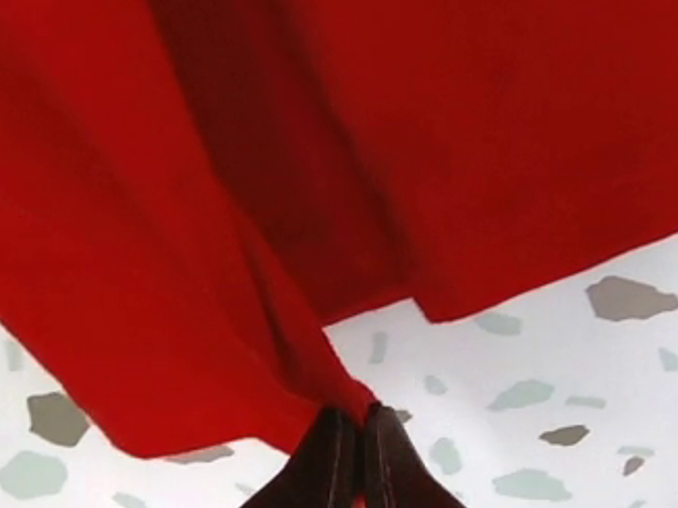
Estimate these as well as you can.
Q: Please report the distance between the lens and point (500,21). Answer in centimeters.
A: 14.4
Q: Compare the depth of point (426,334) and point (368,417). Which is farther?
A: point (426,334)
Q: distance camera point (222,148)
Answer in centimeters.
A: 15.7
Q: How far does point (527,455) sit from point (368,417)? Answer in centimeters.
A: 10.2
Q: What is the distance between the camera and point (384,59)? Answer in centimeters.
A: 14.6
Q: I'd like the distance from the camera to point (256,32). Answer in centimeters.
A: 14.5
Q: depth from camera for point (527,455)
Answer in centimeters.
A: 22.0
